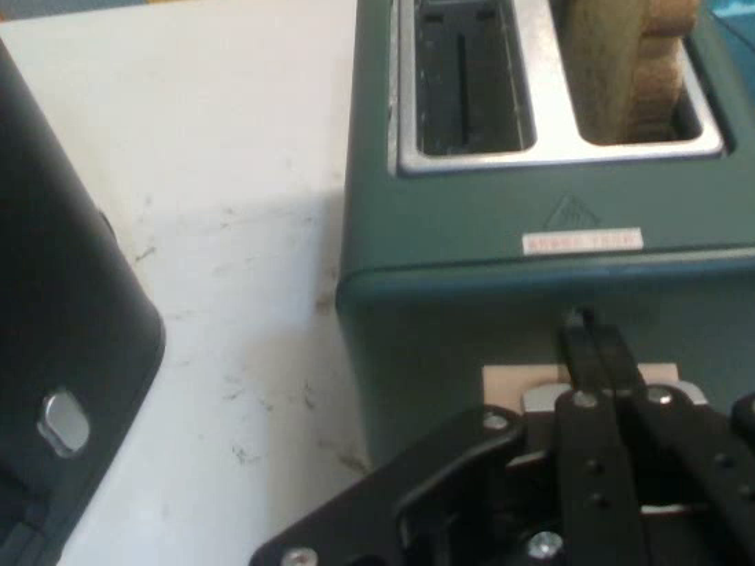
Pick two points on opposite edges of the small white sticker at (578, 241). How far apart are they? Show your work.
Actual span: about 3.0 cm
Edges: (522, 244), (641, 238)
Span in the image = sqrt((641 - 522)^2 + (244 - 238)^2) = 119 px
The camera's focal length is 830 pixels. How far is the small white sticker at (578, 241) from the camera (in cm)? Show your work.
Depth = focal length * actual span / span in the image = 830 * 3.0 / 119 = 20.9 cm
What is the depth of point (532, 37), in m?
0.28
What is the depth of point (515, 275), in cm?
20.9
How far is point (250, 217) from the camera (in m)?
0.46
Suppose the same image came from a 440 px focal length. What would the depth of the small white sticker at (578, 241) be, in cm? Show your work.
Depth = focal length * actual span / span in the image = 440 * 3.0 / 119 = 11.1 cm
